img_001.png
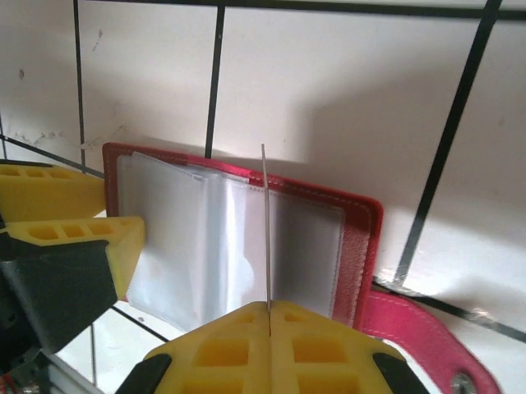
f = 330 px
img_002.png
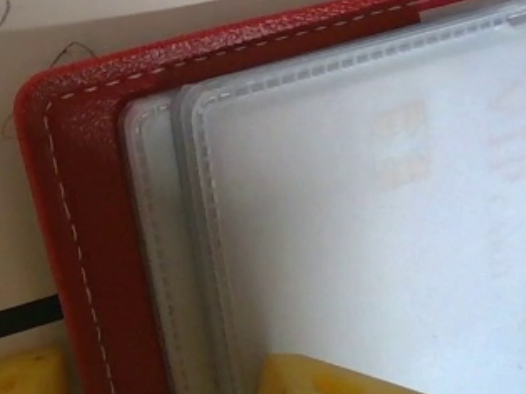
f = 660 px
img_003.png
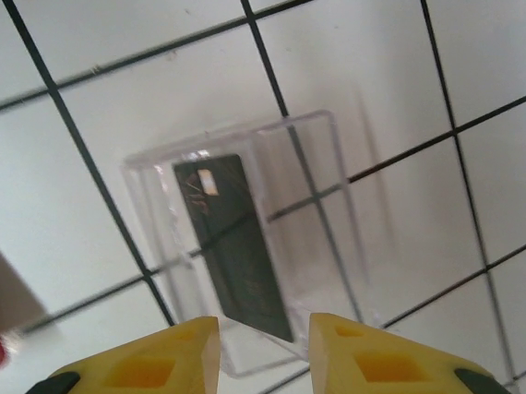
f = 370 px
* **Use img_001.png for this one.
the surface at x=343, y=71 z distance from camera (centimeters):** 12.1
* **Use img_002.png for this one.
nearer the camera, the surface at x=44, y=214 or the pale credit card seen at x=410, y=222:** surface at x=44, y=214
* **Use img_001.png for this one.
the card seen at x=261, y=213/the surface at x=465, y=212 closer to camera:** surface at x=465, y=212
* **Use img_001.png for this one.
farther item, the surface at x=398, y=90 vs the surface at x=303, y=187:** surface at x=303, y=187
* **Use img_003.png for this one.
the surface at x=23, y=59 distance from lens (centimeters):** 15.8
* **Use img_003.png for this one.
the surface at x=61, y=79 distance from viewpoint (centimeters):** 16.3
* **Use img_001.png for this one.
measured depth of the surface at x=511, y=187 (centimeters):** 10.6
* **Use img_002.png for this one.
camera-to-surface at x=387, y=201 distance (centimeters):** 9.7
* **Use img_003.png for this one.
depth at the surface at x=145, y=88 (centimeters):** 17.4
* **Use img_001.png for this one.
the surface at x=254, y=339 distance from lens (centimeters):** 6.9
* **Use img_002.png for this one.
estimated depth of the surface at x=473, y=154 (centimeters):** 10.2
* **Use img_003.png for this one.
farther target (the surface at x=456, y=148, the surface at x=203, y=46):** surface at x=456, y=148
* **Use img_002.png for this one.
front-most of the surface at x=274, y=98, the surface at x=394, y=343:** surface at x=274, y=98
